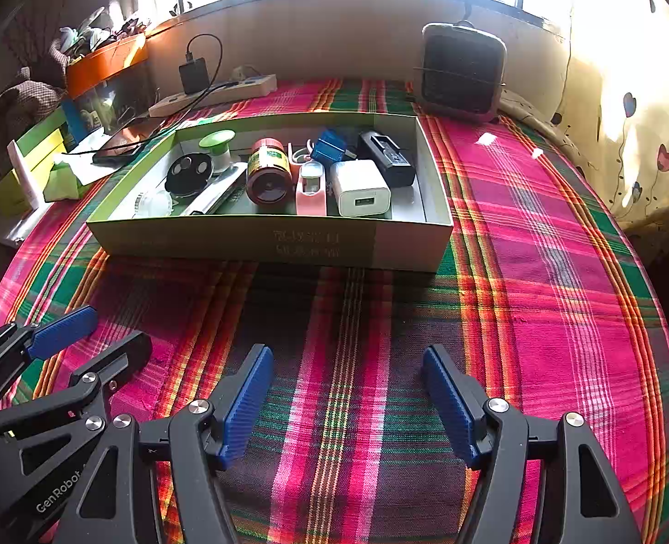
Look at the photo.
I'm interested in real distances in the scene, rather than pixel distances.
**distance the point at 357,475 and the point at 224,61
Tell me briefly.**
Roughly 27.1 in.

**How far back from the lens is the point at 201,365? Tell me briefly.**
Around 4.8 in.

**which one closer to camera, the point at 224,61 or the point at 357,475? Answer in a sentence.**
The point at 357,475 sits closer.

**Tell me which of the point at 164,328 and the point at 394,498 sits nearer to the lens. Answer in a sentence.**
That's the point at 394,498.

**What is the depth value of the point at 394,252? Tell me briefly.**
About 5.6 in.

**How far off is the point at 394,498 from the point at 201,365? Tell me briefly.**
4.2 in

